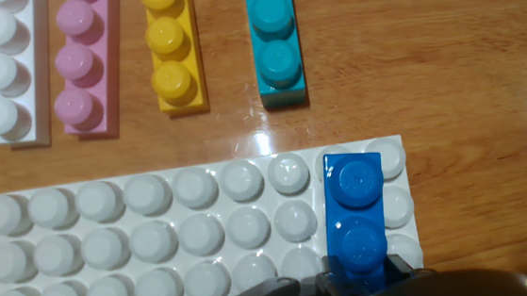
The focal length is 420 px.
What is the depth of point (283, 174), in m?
0.274
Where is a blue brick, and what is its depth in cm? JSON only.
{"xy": [271, 19], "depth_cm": 26.8}
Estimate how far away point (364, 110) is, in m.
0.317
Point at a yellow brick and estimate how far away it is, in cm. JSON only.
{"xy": [165, 37], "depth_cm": 28.7}
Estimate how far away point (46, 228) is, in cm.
28.0
